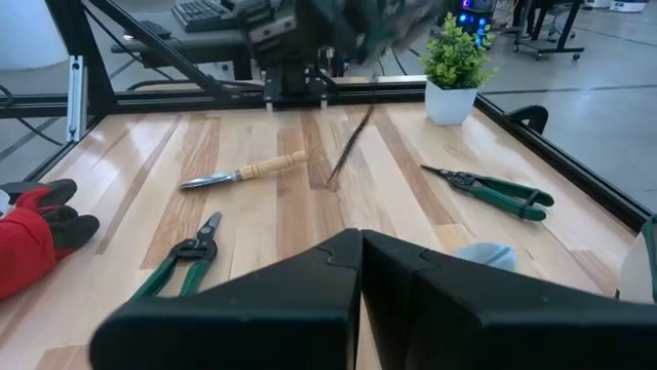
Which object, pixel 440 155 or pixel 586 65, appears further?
pixel 586 65

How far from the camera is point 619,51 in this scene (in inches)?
163.38

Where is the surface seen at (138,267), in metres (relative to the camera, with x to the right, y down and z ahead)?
(-0.187, 0.080, 0.326)

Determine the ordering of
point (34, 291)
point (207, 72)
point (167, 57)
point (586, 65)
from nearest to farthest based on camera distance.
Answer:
point (34, 291)
point (167, 57)
point (207, 72)
point (586, 65)

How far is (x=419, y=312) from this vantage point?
0.061 m

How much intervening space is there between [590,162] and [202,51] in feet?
7.706

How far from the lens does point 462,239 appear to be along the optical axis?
0.362 meters

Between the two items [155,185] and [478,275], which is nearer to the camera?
[478,275]

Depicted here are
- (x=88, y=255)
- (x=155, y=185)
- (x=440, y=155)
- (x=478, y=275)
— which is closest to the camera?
(x=478, y=275)

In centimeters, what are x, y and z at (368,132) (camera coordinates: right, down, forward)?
(6.8, -9.2, 57.5)

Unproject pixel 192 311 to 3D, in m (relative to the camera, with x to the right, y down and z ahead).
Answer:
(-0.016, 0.015, 0.039)

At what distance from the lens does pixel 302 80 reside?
0.649 m

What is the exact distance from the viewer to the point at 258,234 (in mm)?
365

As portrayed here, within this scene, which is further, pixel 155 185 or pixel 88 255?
pixel 155 185

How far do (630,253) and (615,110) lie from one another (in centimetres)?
335.8

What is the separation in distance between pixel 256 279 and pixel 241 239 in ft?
1.033

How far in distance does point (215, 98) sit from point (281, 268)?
641 mm

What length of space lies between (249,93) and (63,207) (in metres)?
0.404

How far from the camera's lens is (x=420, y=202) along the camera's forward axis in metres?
0.415

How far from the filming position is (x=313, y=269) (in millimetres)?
63

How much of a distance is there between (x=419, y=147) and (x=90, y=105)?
58.6 centimetres

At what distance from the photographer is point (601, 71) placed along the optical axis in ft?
11.562

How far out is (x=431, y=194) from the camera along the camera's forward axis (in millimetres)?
429
